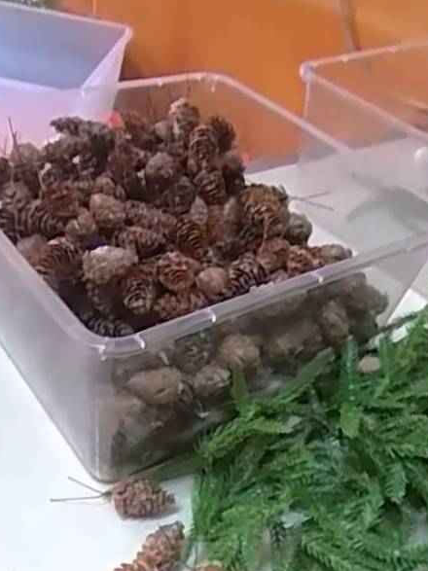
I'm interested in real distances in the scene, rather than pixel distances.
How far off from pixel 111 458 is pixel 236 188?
27.4cm

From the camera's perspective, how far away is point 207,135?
53.8cm

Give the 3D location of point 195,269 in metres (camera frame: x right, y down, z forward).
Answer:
(-0.013, -0.010, 0.447)

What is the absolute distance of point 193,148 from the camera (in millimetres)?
533

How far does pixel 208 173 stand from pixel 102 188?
0.091 metres

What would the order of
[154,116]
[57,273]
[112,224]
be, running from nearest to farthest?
[57,273]
[112,224]
[154,116]

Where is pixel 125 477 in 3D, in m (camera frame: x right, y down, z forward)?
(-0.057, 0.124, 0.409)

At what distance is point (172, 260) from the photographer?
429mm

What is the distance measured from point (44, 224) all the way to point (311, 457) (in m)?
0.242

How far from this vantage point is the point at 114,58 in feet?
3.208

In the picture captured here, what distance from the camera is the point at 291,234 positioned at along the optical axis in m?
0.523

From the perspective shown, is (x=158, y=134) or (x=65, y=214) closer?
(x=65, y=214)

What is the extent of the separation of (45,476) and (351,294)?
242 millimetres

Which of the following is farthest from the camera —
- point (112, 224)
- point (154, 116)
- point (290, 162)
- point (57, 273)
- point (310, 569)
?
point (290, 162)

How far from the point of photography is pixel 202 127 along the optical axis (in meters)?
0.540

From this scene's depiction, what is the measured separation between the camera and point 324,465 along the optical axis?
1.346ft

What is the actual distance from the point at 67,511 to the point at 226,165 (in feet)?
1.021

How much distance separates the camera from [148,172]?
0.521 metres

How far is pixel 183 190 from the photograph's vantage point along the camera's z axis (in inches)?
20.62

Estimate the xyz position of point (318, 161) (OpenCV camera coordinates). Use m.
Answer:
(0.127, -0.150, 0.817)

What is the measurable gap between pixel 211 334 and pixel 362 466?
0.125 m

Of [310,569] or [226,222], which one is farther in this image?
[226,222]

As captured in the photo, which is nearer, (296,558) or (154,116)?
(296,558)
